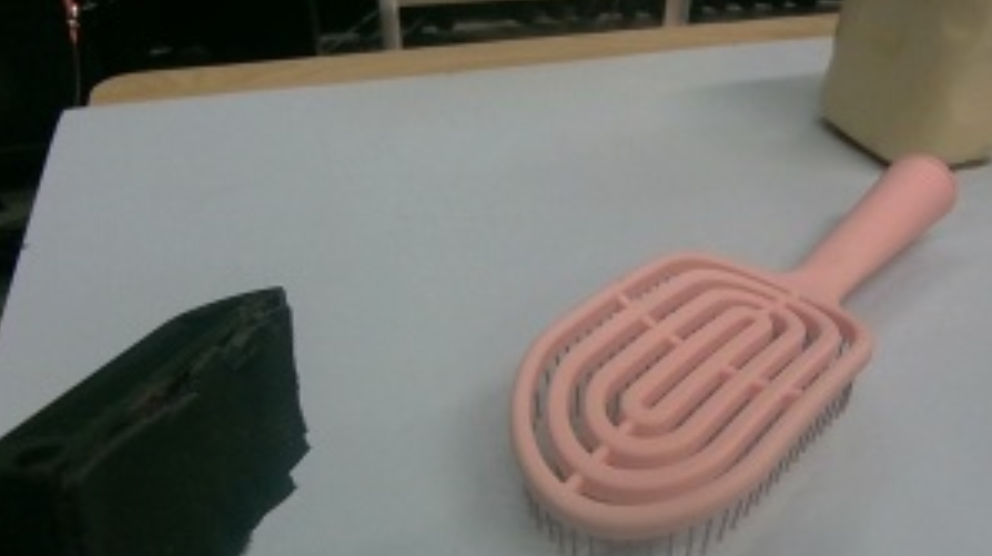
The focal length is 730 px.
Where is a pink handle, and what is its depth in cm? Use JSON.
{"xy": [907, 201], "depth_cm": 27.7}
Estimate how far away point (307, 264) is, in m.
0.274
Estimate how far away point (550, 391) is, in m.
0.187
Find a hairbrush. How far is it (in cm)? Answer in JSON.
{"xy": [687, 381], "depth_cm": 19.1}
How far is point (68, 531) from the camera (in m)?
0.055
